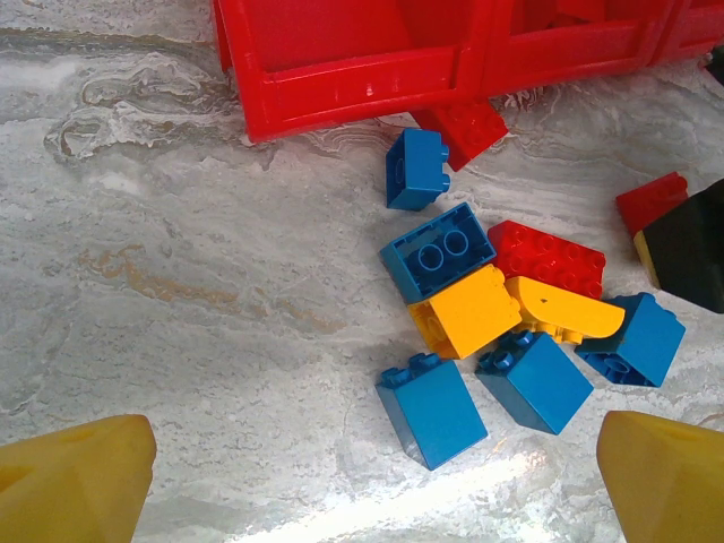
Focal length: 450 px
depth at the point at (x=408, y=298) (mm) ... 224
the point at (x=604, y=330) distance from lens (mm) ... 224
the point at (x=408, y=298) to the blue lego @ (x=430, y=410) straight line (mm) ... 56
